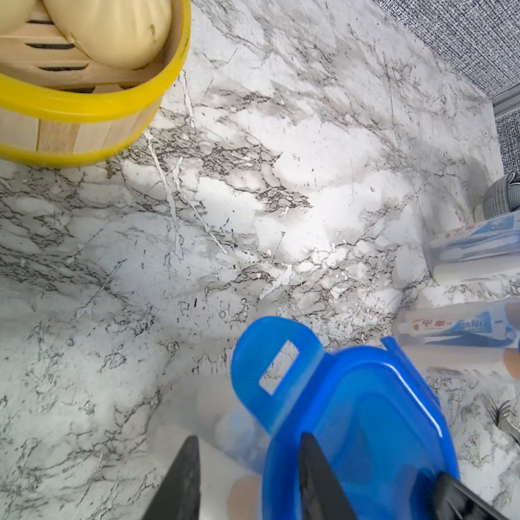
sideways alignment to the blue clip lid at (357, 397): 4 cm right.
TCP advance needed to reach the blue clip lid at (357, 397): 2 cm.
